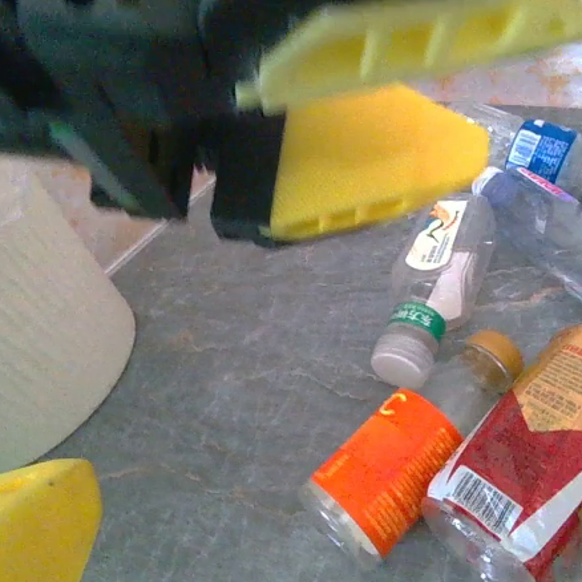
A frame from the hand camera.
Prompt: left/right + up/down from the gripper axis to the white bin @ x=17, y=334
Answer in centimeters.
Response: 24.3 centimeters to the left / 12.0 centimeters down.

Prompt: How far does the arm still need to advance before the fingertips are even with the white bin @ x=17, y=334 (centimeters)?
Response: 25.1 centimeters.

